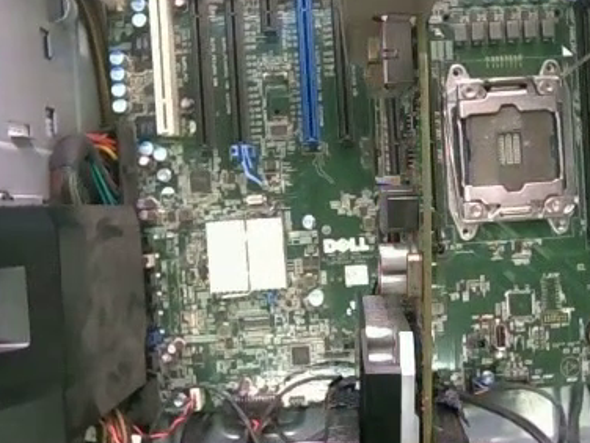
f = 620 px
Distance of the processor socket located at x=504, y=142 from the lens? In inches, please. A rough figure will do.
Looks like 14in.
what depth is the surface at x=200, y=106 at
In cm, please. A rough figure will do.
36cm, roughly.
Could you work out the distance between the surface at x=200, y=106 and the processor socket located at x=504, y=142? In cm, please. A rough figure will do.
They're about 18cm apart.
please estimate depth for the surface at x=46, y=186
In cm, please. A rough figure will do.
About 30cm.
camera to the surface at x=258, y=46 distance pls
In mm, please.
Maybe 365mm.
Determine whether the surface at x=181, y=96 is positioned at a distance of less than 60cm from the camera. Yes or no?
yes
